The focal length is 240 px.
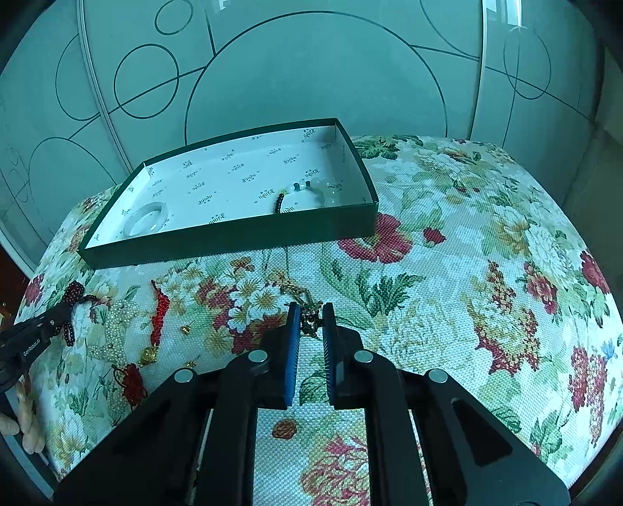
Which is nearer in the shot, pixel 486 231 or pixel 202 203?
pixel 486 231

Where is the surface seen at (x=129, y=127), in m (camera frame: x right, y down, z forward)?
(-0.359, -0.244, 0.322)

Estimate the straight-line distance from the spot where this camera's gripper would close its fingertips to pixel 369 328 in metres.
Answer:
0.04

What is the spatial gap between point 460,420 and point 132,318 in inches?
9.13

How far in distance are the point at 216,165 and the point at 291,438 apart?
34.5 centimetres

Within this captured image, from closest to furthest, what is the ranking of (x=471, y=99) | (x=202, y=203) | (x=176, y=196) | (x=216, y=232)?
(x=216, y=232) < (x=202, y=203) < (x=176, y=196) < (x=471, y=99)

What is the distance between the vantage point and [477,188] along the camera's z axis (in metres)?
0.24

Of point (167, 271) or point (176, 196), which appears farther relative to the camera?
point (176, 196)

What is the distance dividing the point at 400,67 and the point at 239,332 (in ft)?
1.42

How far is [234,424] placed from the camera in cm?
4.4

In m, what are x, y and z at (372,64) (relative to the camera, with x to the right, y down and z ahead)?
(0.096, -0.299, 0.290)

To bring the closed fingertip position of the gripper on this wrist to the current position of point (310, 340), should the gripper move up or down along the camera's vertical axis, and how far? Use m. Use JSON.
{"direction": "down", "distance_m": 0.020}

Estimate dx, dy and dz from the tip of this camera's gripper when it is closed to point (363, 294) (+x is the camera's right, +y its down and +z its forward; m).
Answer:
(0.035, -0.007, 0.034)

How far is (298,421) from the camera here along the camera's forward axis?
0.11 m

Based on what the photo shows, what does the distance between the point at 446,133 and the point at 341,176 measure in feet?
0.98

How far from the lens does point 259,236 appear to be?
0.19m

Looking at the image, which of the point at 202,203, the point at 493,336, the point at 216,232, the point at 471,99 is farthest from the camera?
the point at 471,99

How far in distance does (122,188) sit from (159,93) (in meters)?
0.18

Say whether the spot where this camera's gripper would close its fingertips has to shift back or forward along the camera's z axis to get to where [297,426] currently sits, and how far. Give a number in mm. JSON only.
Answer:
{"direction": "back", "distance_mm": 21}

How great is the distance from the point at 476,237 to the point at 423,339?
0.12 meters

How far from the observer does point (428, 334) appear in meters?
0.14

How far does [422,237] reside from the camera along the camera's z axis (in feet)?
0.63

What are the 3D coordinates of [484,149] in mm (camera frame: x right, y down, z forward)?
(303, -178, 312)

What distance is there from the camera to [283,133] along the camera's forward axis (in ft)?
1.05

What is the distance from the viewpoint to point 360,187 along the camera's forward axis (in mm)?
219

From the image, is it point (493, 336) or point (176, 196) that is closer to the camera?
point (493, 336)

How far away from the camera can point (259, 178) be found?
279 mm
